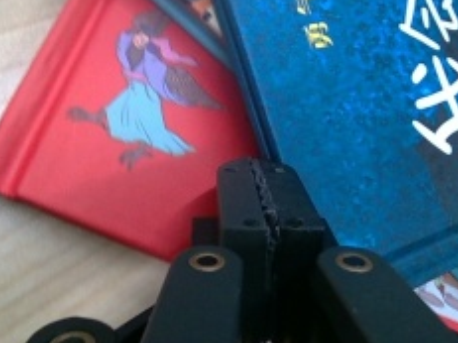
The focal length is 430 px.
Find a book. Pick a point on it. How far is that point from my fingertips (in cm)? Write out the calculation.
Where the fingertips would meet: at (248, 195), depth ~ 11.2 cm
Book: at (121, 129), depth ~ 10.4 cm
Forward = object depth - fingertip depth = 10.4 - 11.2 = -0.8 cm
Right of the fingertips ~ -3.1 cm
Down from the fingertips ~ -1.6 cm
Straight-line distance = sqrt(forward**2 + right**2 + down**2) = sqrt((-0.8)**2 + (-3.1)**2 + (-1.6)**2) = 3.6 cm
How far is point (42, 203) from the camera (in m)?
0.095
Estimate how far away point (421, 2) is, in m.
0.132
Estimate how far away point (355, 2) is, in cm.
11.0
